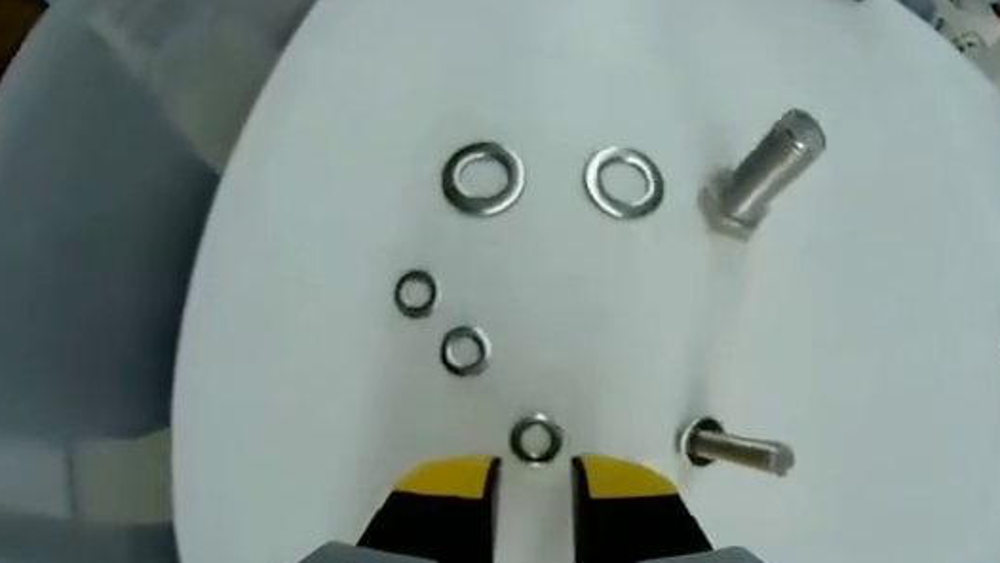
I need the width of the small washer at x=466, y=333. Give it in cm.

Just about 1.8 cm.

